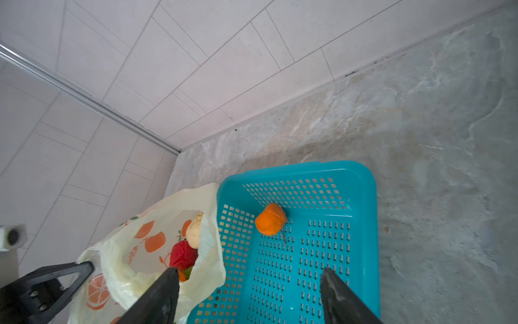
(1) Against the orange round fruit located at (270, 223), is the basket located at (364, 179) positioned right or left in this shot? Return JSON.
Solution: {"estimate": "right"}
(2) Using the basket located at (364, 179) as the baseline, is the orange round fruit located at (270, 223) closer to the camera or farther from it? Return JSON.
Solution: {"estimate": "farther"}
